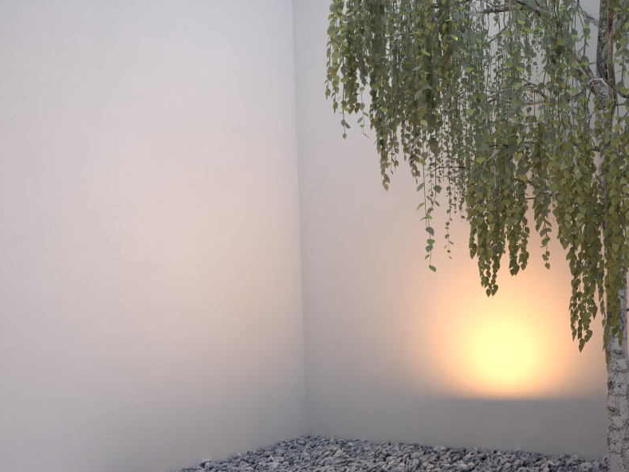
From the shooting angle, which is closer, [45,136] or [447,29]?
[447,29]

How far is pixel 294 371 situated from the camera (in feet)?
14.8

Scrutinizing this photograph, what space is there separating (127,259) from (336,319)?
4.30 feet

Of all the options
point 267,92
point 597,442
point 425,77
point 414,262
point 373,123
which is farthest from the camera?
point 267,92

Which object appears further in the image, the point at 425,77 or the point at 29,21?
the point at 29,21

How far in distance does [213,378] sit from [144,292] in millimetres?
649

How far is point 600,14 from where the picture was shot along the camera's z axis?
106 inches

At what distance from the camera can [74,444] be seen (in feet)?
11.4

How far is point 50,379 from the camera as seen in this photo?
344cm

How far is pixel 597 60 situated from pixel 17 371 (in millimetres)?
2865

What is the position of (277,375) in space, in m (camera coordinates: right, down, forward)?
(-0.22, 0.89, 4.41)

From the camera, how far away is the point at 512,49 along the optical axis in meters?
2.13

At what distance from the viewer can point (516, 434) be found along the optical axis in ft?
11.3

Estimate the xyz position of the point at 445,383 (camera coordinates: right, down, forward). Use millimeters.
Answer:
(754, 856, 3789)

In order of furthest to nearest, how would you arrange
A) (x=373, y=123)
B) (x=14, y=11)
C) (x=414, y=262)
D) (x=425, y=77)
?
(x=414, y=262) → (x=14, y=11) → (x=373, y=123) → (x=425, y=77)

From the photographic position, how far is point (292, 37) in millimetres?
4820

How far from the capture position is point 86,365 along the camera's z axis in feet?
11.7

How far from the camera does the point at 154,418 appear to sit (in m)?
3.78

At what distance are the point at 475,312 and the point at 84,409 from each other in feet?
6.64

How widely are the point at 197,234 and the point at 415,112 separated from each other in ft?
6.72

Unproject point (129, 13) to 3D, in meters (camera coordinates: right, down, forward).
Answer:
(-0.95, -1.15, 3.97)

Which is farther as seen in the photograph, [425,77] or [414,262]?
[414,262]

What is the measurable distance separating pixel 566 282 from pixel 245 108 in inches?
90.5
